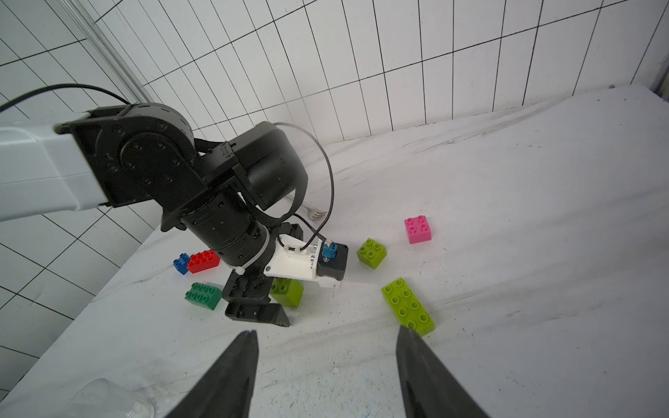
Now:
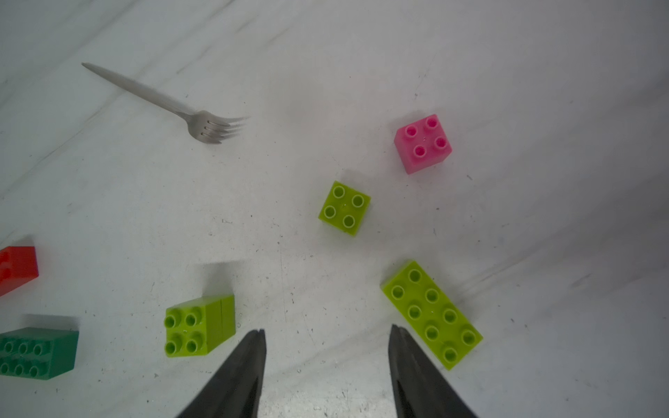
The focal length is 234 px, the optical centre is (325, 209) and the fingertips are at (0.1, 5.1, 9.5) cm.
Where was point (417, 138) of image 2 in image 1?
[413, 224]
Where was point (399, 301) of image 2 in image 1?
[388, 295]
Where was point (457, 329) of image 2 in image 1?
[417, 312]
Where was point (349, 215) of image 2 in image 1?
[371, 251]
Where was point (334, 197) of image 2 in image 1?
[366, 243]
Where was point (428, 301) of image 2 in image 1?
[404, 295]
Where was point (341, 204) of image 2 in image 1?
[368, 246]
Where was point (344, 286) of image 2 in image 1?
[363, 293]
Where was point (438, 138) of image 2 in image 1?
[422, 224]
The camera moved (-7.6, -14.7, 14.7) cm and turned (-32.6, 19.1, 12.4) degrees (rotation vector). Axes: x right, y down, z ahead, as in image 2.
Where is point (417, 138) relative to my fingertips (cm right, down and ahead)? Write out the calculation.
In image 1: (413, 224)
Lens distortion: small
Corrected for the turn = (413, 224) rotated by (32.6, -19.1, -12.4) degrees = (322, 70)
Shift in x = 322 − 417 = -95 px
Pixels from centre = 322 − 325 = -3 px
Depth = (focal length × move right − pixels from centre × move ahead) ÷ shift = (234 × (-7.6) − (-3) × 14.7) ÷ (-95) = (-1778.4 − (-44.1)) ÷ (-95) = -1734.3 ÷ (-95) = 18.3 cm
Right of the camera ≈ 7.2 cm
Down from the camera ≈ -5.1 cm
From the fingertips = (right, down, depth) − fingertips = (7.2, -5.1, 18.3) − (0.1, 5.1, 9.5) = (7.1, -10.2, 8.8) cm
Is that point where the fingertips would close? no
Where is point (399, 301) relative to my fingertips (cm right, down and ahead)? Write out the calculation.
In image 1: (388, 295)
Lens distortion: small
Corrected for the turn = (388, 295) rotated by (32.6, -19.1, -12.4) degrees = (308, 151)
Shift in y = 151 − 301 = -150 px
Pixels from centre = 151 − 209 = -58 px
Depth = (focal length × move down − pixels from centre × move ahead) ÷ shift = (234 × (-14.7) − (-58) × 14.7) ÷ (-150) = (-3439.8 − (-852.6)) ÷ (-150) = -2587.2 ÷ (-150) = 17.2 cm
Right of the camera ≈ 5.5 cm
Down from the camera ≈ 6.4 cm
From the fingertips = (right, down, depth) − fingertips = (5.5, 6.4, 17.2) − (0.1, 5.1, 9.5) = (5.4, 1.3, 7.7) cm
Is that point where the fingertips would close? no
